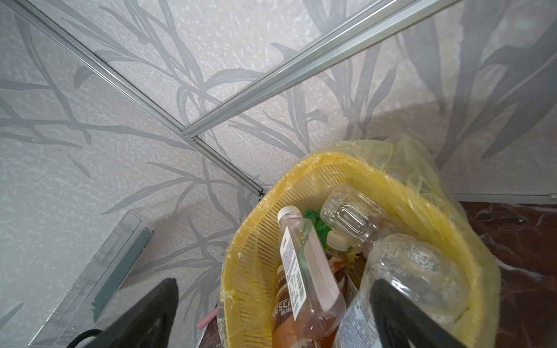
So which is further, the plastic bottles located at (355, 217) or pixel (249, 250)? Pixel (249, 250).
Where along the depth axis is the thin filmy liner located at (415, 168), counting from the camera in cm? 18.6cm.
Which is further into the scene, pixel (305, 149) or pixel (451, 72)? Pixel (305, 149).
